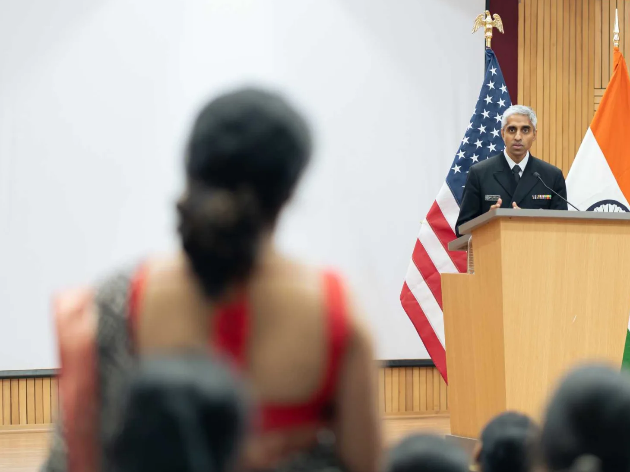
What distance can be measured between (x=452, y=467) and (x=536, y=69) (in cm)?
1211

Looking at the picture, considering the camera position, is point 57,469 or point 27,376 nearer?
point 57,469

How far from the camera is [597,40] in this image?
1553 cm

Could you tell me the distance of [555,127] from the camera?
50.4 feet

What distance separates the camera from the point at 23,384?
13667 mm

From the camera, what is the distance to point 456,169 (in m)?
12.8

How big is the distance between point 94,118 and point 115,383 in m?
11.1

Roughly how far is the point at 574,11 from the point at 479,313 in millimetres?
7087

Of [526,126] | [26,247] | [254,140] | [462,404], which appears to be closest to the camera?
[254,140]

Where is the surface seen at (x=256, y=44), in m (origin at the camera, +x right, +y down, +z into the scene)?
(-0.36, -1.18, 14.41)

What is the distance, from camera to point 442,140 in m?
14.8

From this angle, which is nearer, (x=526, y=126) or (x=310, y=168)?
(x=310, y=168)

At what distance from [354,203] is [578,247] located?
20.7 feet

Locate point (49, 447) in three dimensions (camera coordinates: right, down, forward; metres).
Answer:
(-0.35, 0.28, 3.11)

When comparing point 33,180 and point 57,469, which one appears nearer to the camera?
point 57,469

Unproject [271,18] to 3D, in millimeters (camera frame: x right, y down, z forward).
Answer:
(-268, -1350, 14455)

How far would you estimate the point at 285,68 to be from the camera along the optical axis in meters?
14.5

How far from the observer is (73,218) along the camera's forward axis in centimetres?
1376

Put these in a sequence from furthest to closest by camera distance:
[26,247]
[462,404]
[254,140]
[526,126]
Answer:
[26,247] → [526,126] → [462,404] → [254,140]

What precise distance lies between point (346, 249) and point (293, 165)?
11663 millimetres

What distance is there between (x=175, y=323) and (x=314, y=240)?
11562mm

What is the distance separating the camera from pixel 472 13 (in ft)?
49.1

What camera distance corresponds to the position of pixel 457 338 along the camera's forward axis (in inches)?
370
